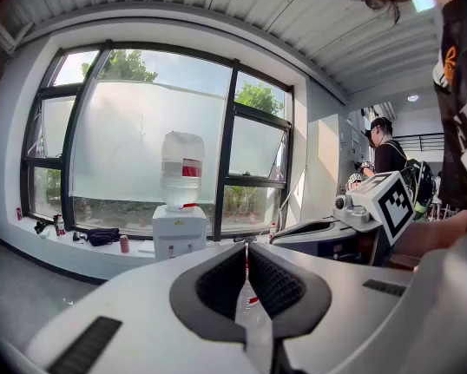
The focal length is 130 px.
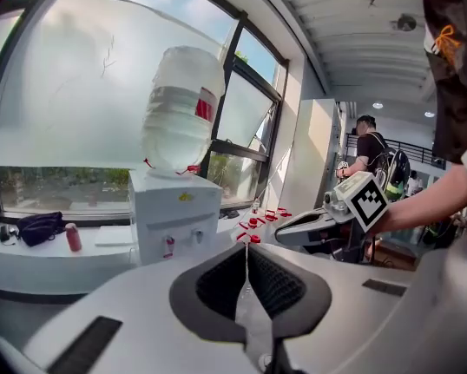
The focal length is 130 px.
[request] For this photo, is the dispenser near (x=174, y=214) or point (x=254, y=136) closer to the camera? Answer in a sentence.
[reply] In this photo, of the dispenser near (x=174, y=214) and point (x=254, y=136), the one closer to the camera is the dispenser near (x=174, y=214).
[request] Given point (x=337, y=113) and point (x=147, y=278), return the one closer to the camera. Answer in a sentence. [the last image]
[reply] Comparing how far point (x=337, y=113) and point (x=147, y=278) are from the camera, the nearer is point (x=147, y=278).
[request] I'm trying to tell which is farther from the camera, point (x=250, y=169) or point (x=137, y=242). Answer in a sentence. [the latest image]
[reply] Of point (x=250, y=169) and point (x=137, y=242), the more remote from the camera is point (x=250, y=169).
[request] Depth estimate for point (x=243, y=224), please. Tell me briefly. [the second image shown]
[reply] Point (x=243, y=224) has a depth from the camera of 1.03 m.
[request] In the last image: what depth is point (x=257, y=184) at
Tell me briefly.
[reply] The camera sees point (x=257, y=184) at a depth of 1.79 m.
